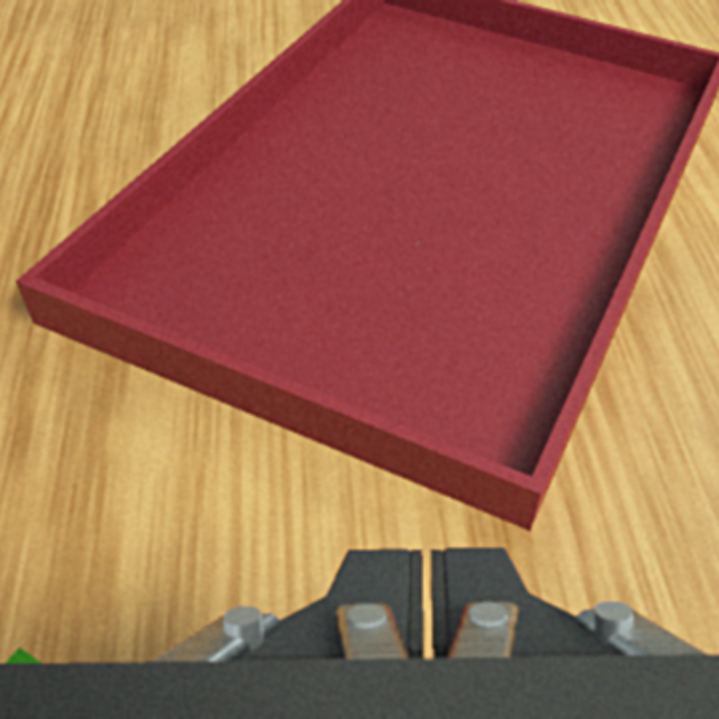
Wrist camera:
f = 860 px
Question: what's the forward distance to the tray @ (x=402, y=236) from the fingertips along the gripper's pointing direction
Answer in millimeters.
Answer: 218 mm

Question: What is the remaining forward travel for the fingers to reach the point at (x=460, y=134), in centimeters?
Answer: 27.7 cm

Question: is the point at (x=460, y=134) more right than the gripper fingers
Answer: Yep

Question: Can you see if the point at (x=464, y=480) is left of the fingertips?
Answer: Nope

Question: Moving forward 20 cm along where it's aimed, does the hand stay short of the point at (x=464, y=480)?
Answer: Nope

